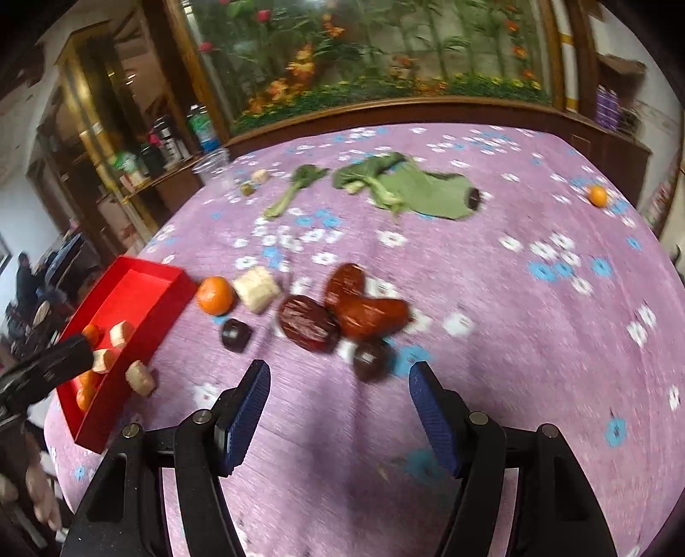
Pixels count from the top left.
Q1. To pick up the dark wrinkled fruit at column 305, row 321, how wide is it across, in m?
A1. 0.030

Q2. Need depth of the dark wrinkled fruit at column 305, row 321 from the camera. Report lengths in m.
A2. 0.171

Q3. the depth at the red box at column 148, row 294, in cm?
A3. 28.9

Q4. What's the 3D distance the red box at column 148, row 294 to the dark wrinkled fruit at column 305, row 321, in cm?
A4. 26.4

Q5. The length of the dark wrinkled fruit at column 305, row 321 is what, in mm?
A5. 48

